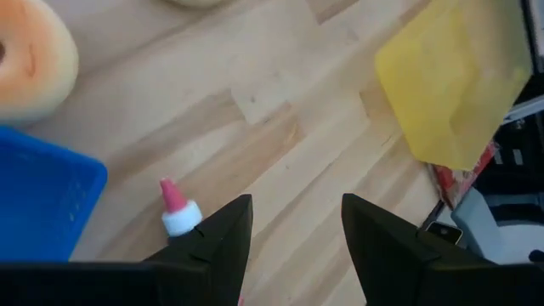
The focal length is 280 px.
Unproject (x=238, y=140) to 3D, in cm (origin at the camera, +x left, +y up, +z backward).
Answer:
(3.2, 1.3, -24.8)

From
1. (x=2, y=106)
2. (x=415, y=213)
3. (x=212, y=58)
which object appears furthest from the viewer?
(x=415, y=213)

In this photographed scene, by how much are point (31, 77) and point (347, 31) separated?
286 millimetres

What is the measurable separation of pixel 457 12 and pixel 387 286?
50.4 centimetres

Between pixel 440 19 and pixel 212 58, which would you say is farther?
pixel 440 19

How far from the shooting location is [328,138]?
0.993ft

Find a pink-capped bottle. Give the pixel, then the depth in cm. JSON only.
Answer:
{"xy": [174, 208], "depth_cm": 20.1}

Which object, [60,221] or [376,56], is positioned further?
[376,56]

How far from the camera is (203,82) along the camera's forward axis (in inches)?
9.04

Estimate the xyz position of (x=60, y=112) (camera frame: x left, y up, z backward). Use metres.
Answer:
(0.143, 0.029, -0.182)

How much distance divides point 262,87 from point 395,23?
21.9 centimetres

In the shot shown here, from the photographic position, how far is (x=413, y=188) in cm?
38.8

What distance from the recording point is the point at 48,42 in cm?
15.6

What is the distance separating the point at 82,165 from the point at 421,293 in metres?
0.193

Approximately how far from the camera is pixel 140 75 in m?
0.205

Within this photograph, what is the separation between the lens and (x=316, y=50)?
0.288m

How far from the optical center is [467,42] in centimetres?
44.3

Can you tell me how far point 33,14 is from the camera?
0.153m
